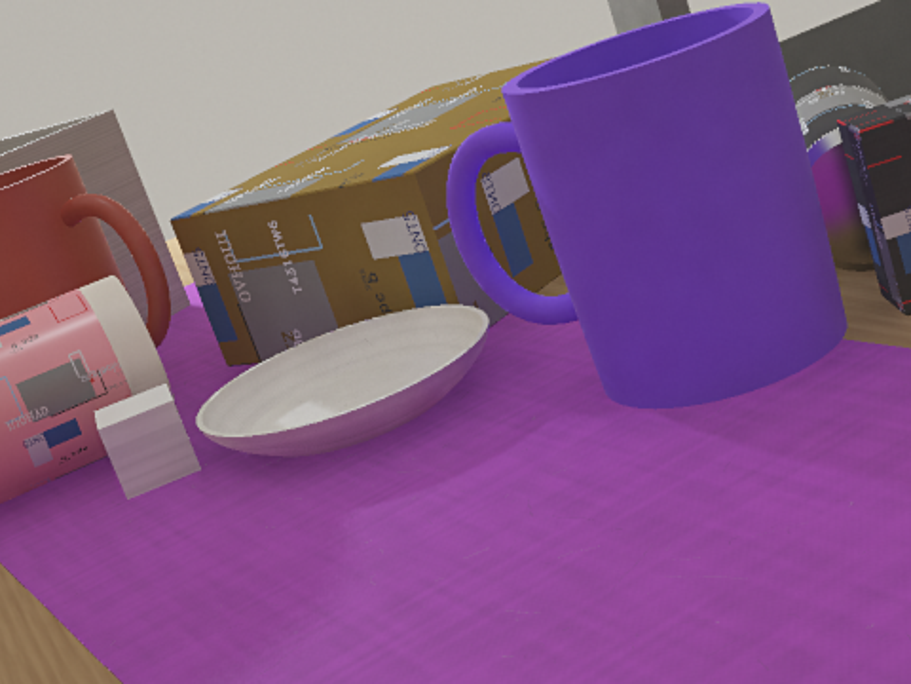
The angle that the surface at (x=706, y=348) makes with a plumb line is 2°.
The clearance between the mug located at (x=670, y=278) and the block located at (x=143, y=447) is 0.12m.
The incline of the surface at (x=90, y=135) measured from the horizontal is 90°.
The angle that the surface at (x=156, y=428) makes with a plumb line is 0°.
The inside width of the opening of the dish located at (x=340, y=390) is 0.11m.
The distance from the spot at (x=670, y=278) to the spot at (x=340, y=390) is 0.18m.
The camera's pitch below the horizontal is 16°.
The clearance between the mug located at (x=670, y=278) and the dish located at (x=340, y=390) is 0.02m.
